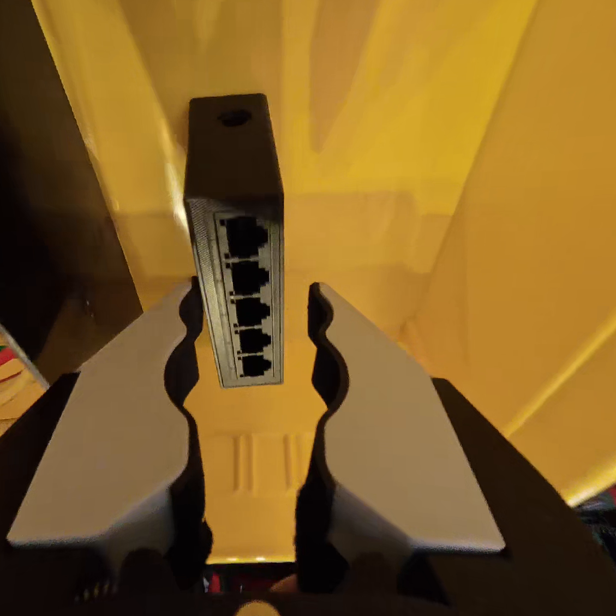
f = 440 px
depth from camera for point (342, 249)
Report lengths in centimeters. Looks like 19.2 centimeters.
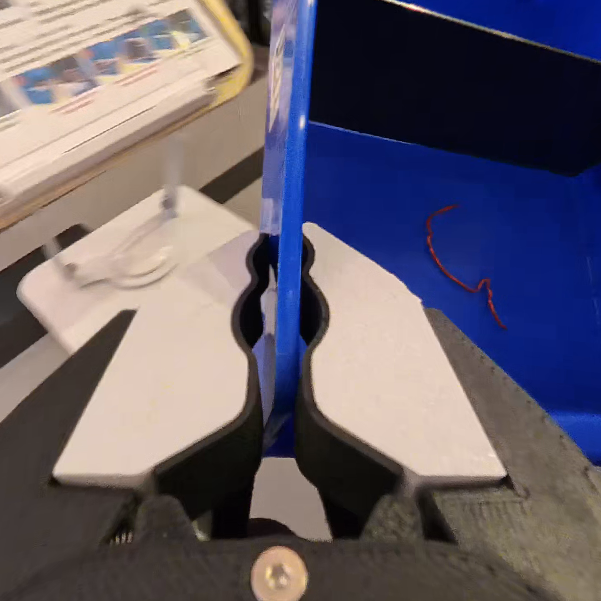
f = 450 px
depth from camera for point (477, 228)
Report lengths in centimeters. Looks like 22.9 centimeters.
